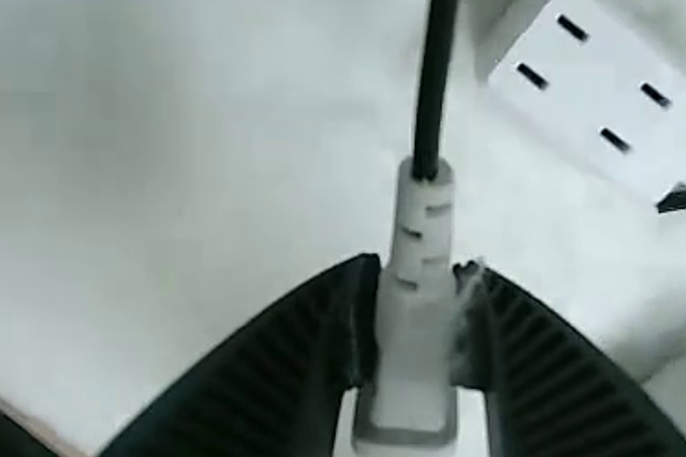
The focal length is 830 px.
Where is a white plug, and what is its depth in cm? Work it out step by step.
Location: (578, 70)
Endpoints: (570, 154), (648, 40)
Apparent size = sqrt((648 - 570)^2 + (154 - 40)^2) = 138 px
True size ≈ 2.7 cm
Distance from the camera = focal length * true size / apparent size = 830 * 2.7 / 138 = 16.2 cm
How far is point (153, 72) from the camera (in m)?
0.18
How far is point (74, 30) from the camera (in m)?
0.17
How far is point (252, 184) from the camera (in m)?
0.19
